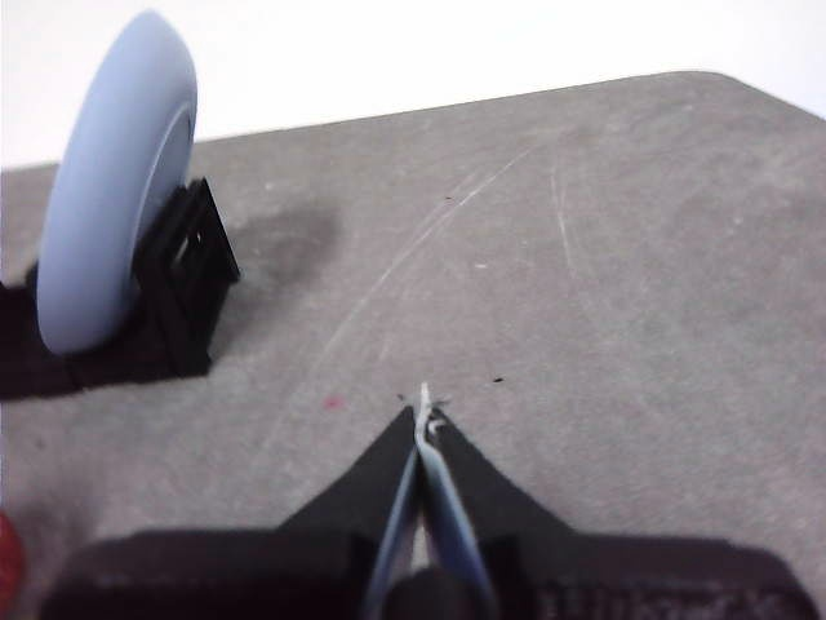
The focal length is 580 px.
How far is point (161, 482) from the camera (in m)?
0.279
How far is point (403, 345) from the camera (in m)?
0.345
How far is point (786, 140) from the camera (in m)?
0.519
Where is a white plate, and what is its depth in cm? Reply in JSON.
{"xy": [124, 164], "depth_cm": 26.5}
